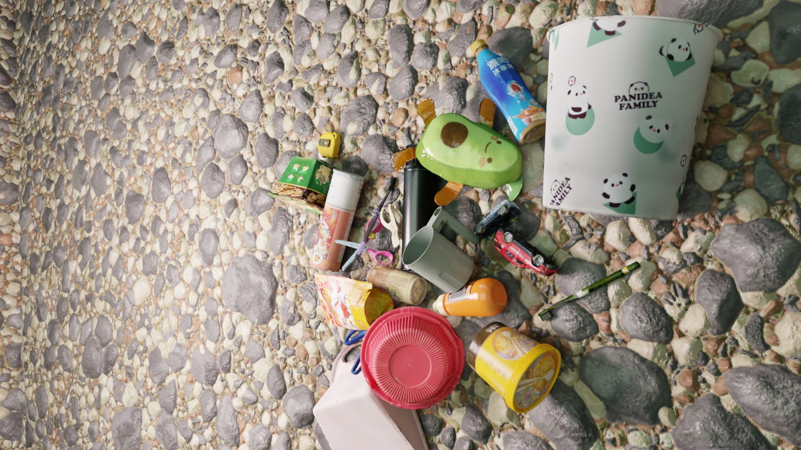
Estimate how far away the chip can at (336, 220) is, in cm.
123.6
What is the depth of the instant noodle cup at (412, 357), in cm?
103.3
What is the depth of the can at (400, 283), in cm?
113.0
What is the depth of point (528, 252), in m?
0.95
